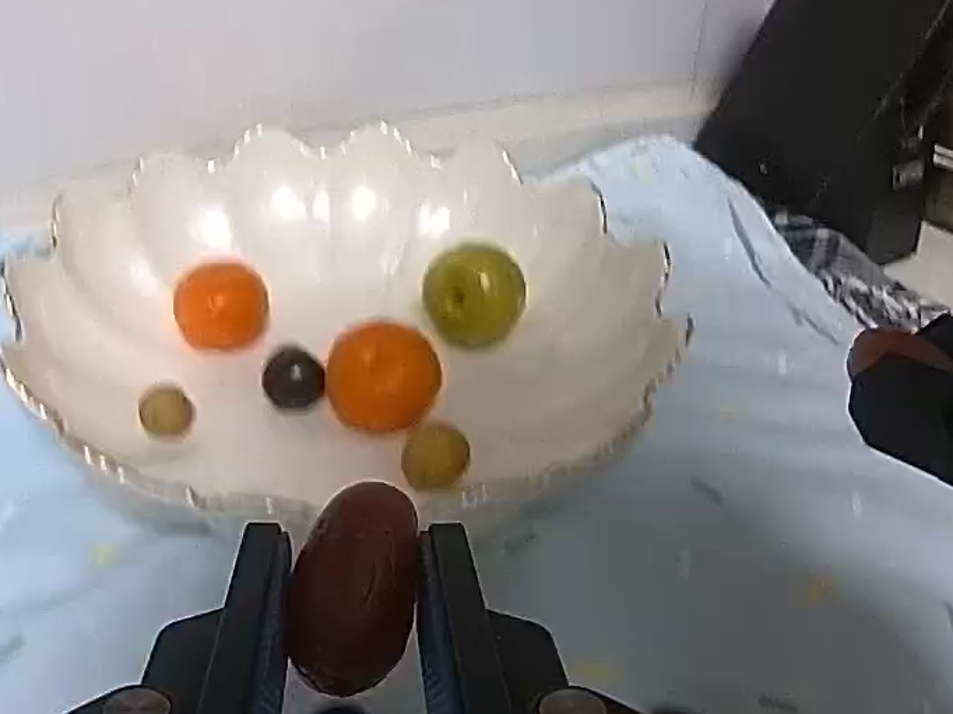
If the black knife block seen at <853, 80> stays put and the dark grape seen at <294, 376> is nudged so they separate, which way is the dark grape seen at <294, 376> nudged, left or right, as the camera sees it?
left
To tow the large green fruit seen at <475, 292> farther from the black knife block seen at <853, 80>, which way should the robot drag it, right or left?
left
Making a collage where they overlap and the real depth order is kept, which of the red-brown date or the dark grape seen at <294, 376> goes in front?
the red-brown date
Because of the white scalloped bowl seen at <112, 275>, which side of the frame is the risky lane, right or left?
left
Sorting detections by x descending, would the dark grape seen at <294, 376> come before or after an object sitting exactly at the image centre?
after
